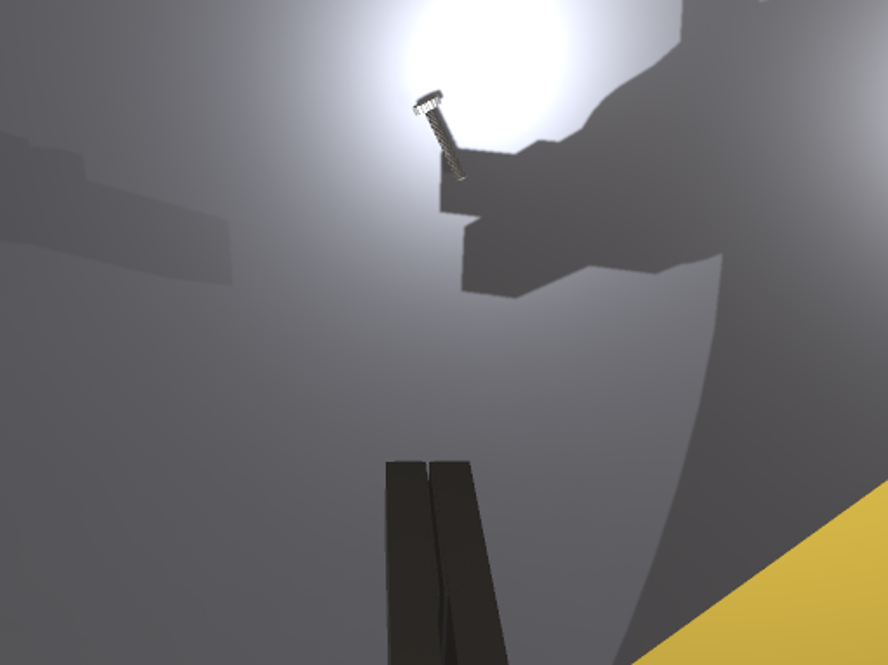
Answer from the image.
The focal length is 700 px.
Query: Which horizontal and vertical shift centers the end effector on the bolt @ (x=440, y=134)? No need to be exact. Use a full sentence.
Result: Relative to where the gripper currently aims, the bolt @ (x=440, y=134) lies 0 in right and 2 in up.
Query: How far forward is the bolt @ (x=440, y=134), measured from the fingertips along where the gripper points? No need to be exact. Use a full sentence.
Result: The along-axis distance from the fingertips to the bolt @ (x=440, y=134) works out to 3 in.
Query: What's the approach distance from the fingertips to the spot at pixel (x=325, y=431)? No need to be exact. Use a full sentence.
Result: The forward offset of the spot at pixel (x=325, y=431) from the gripper's fingertips along the approach axis is 4 in.
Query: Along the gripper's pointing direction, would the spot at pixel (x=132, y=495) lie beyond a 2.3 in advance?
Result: yes
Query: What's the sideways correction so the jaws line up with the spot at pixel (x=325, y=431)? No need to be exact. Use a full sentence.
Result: Measured left/right from the fingertips, the spot at pixel (x=325, y=431) sits 1 in left.
